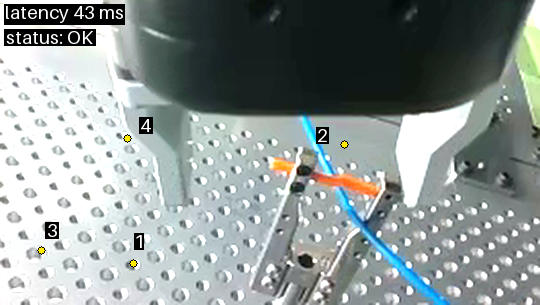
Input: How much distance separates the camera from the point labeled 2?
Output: 47 cm
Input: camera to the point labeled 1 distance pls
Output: 34 cm
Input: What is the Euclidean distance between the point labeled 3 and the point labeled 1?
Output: 5 cm
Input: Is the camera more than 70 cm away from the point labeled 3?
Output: Nope
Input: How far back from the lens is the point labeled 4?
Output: 41 cm
